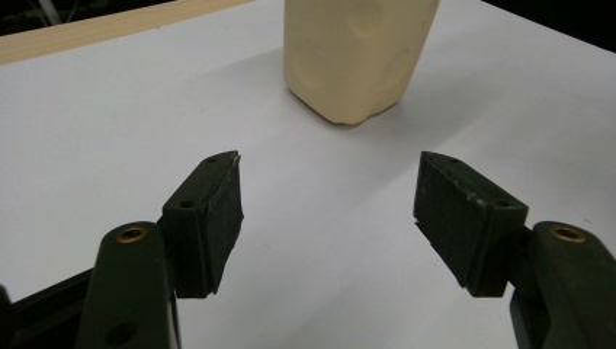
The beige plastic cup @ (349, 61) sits 192 mm from the camera.
